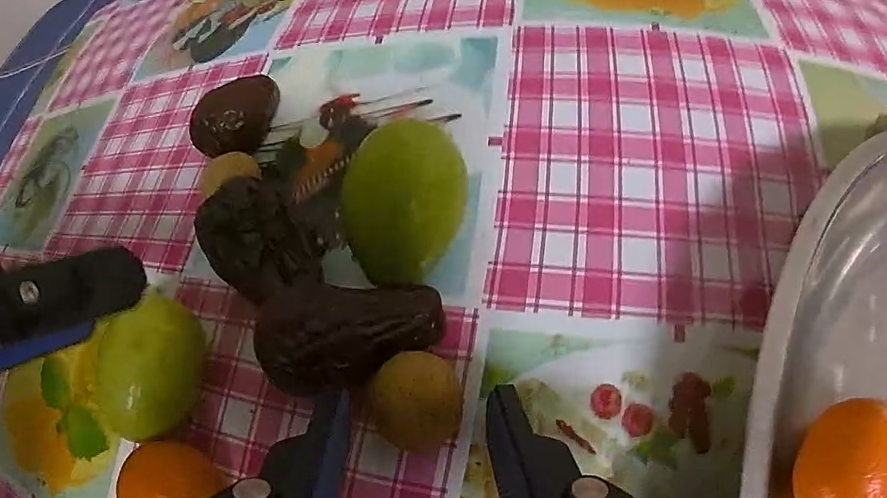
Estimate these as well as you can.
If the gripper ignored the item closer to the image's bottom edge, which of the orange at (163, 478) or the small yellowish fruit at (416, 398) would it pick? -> the small yellowish fruit
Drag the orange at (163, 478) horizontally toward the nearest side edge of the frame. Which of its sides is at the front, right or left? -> left
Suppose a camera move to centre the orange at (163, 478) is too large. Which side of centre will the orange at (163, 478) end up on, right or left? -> right
